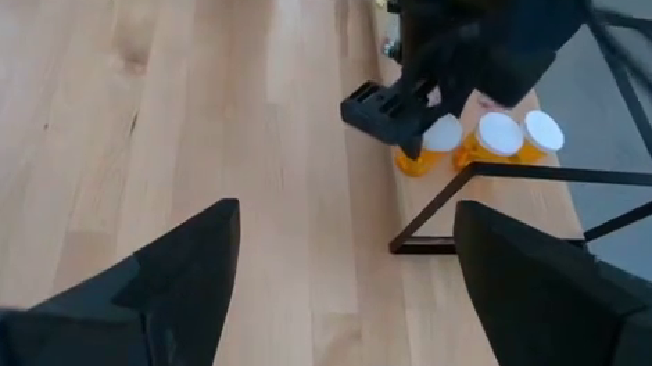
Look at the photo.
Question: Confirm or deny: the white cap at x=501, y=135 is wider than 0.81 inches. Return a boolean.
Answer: true

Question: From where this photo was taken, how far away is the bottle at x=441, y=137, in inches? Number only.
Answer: 16.1

